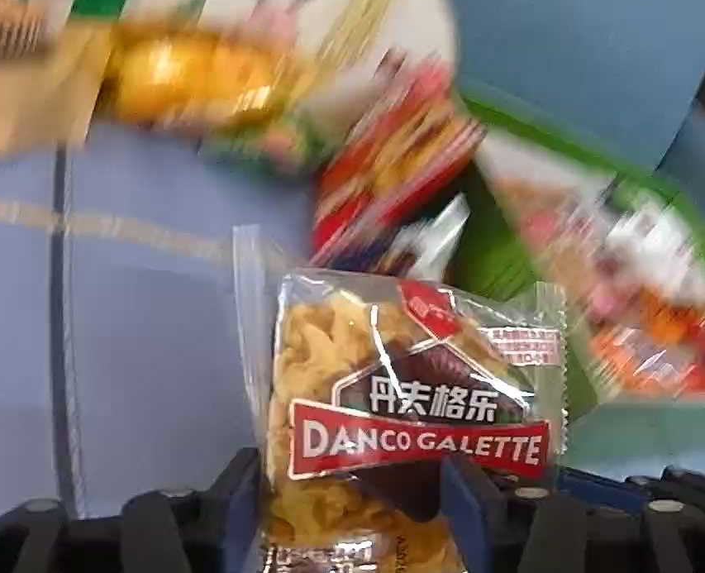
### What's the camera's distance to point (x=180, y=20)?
25.3cm

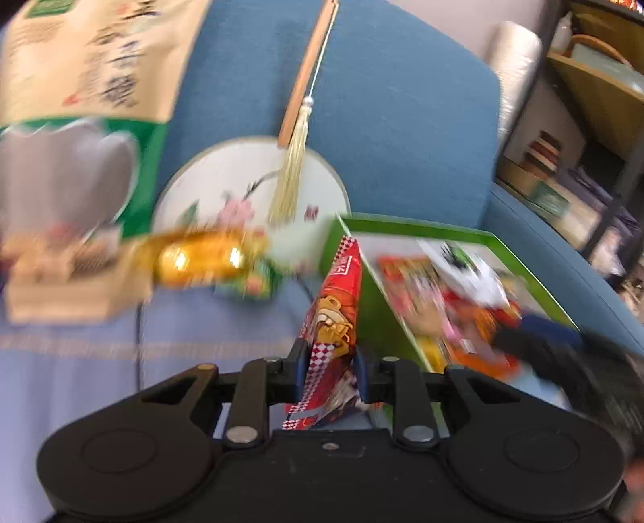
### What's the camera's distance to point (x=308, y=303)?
28.2cm

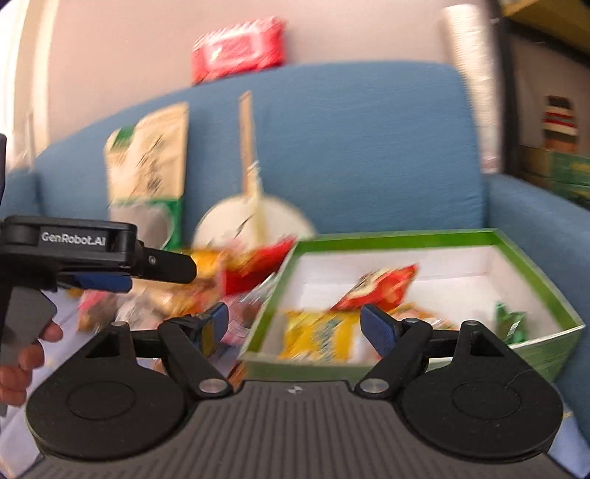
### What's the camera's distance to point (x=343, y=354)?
20.6cm

